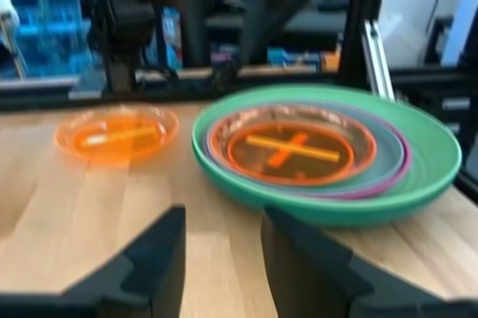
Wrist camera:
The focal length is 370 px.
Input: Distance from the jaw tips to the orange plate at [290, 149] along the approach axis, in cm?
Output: 25.0 centimeters
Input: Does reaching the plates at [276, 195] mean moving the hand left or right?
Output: right
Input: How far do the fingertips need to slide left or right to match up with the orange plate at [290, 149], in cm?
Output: 9.0 centimeters right
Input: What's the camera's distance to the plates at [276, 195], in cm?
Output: 28.3 centimeters
